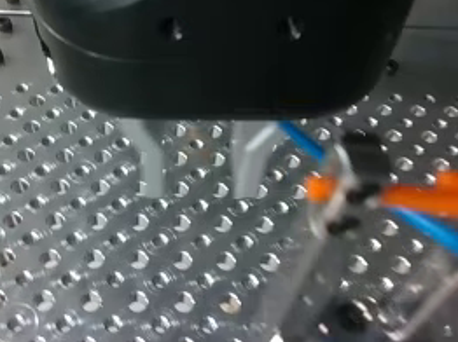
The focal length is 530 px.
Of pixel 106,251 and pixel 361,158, pixel 361,158 is higher.
